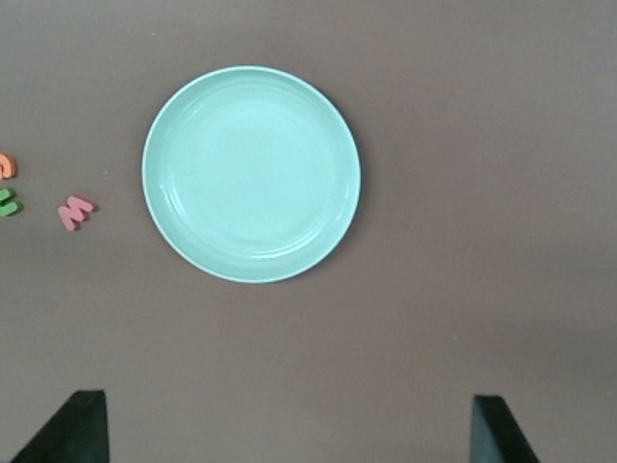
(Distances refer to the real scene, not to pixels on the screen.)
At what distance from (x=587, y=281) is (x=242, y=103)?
0.361 meters

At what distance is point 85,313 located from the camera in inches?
25.29

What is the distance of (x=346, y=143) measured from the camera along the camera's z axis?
54.7cm

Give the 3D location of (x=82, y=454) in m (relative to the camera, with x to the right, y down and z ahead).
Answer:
(-0.049, 0.048, 0.141)

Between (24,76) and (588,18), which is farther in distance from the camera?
(24,76)

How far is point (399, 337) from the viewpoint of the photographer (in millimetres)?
610

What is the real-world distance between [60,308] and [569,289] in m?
0.502

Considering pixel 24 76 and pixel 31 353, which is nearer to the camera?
pixel 24 76

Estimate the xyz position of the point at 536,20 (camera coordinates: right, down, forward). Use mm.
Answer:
(200, -185, 522)

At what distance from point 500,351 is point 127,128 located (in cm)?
41.7

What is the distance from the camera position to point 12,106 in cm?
59.7

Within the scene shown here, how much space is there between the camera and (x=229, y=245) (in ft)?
1.964

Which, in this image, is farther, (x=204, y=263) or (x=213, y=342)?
(x=213, y=342)

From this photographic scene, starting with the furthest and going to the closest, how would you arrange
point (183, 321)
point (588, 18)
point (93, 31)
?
point (183, 321)
point (93, 31)
point (588, 18)

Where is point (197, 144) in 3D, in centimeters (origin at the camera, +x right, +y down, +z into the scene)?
(-10.2, -8.1, 57.7)

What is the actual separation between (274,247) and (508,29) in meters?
0.291

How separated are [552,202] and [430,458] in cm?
28.6

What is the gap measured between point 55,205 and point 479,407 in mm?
558

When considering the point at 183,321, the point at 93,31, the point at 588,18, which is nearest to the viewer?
the point at 588,18

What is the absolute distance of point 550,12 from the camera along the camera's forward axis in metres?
0.519

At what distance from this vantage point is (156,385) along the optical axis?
0.653 meters

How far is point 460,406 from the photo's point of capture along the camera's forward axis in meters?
0.620

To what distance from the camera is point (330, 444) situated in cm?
64.7
